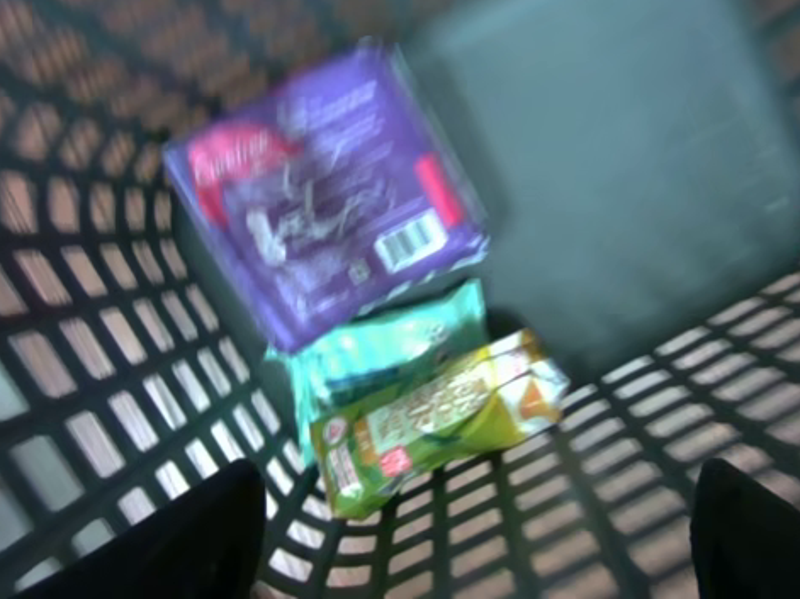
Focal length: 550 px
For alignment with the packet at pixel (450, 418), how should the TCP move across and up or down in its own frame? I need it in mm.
9 mm to the left and 107 mm down.

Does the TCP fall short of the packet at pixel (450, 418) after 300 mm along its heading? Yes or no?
No.

